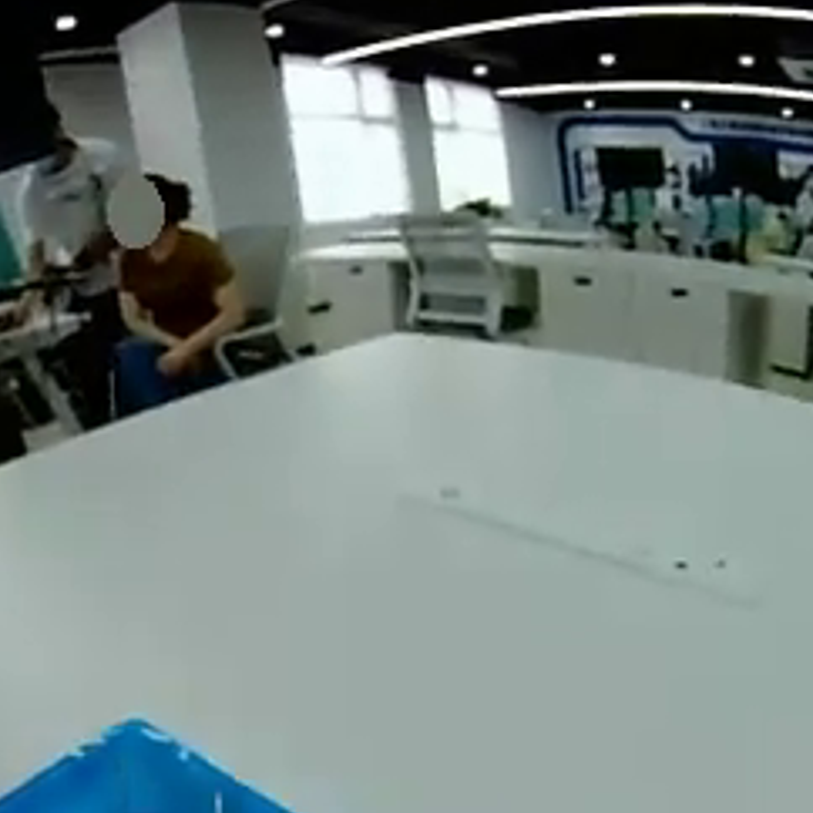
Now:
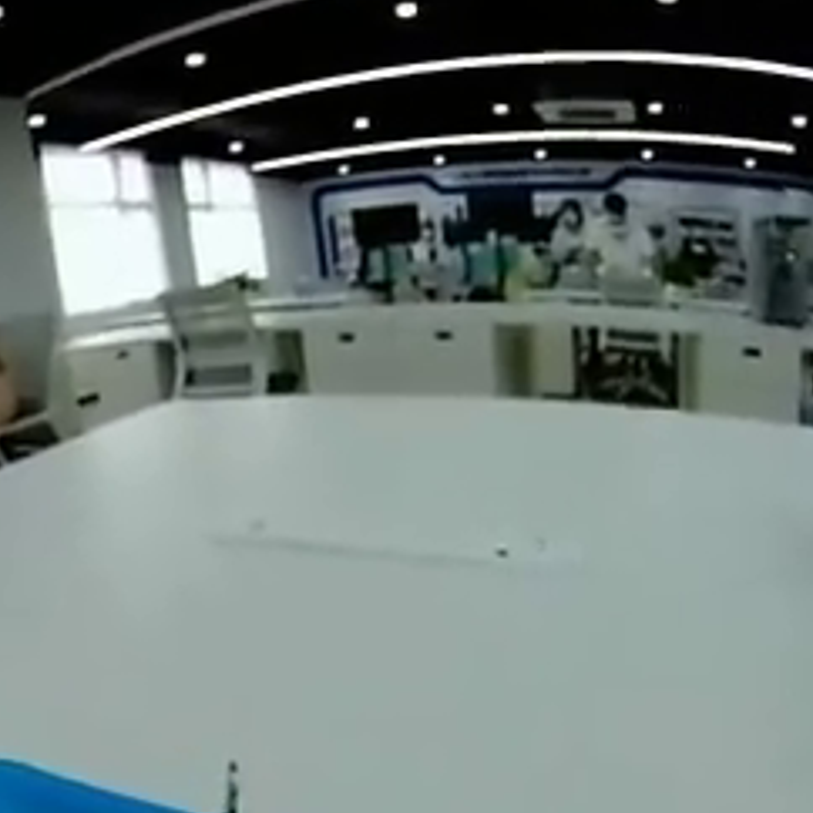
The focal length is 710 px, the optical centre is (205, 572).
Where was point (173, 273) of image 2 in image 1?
[414, 191]
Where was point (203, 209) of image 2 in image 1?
[447, 130]
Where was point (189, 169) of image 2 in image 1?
[433, 88]
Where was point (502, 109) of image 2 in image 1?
[747, 60]
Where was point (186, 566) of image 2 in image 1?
[370, 527]
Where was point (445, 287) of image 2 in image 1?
[687, 237]
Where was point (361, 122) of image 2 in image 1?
[606, 58]
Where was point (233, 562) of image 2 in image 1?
[415, 531]
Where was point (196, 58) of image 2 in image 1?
out of view
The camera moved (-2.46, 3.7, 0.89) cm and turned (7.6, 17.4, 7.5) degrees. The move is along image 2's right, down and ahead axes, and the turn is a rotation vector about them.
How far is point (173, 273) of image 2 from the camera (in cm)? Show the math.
In image 1: (414, 191)
Lens distortion: too large to triangulate
Depth ≈ 553.2 cm
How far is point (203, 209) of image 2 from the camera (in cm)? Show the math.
In image 1: (447, 130)
Lens distortion: too large to triangulate
Depth ≈ 542.7 cm
